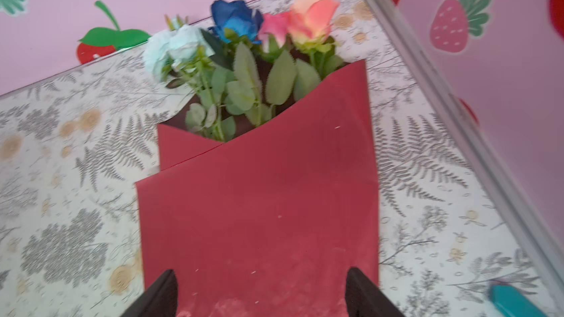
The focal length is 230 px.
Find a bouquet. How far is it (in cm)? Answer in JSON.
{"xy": [251, 65], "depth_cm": 28.6}
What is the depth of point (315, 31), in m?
0.288
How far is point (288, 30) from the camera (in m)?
0.306
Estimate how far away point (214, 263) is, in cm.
22.5
